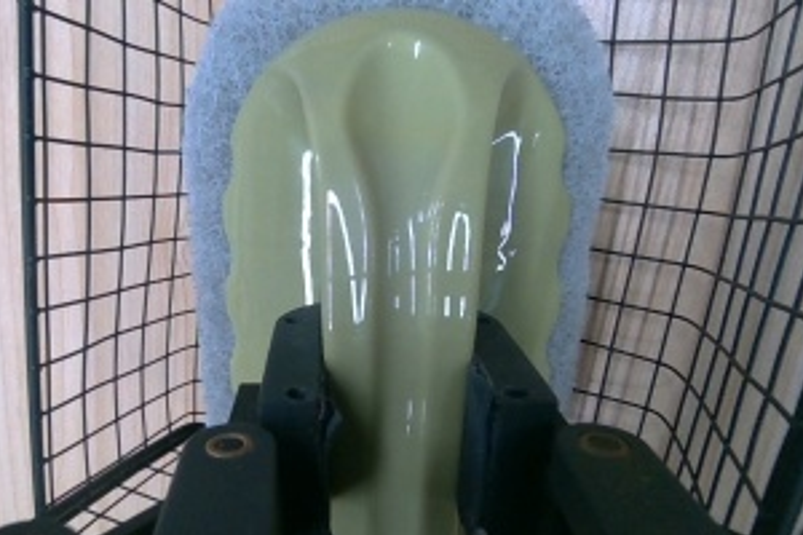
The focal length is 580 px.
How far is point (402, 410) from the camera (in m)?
0.09
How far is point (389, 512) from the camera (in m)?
0.09
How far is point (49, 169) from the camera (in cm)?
22.4
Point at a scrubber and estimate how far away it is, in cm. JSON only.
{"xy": [400, 121], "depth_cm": 7.8}
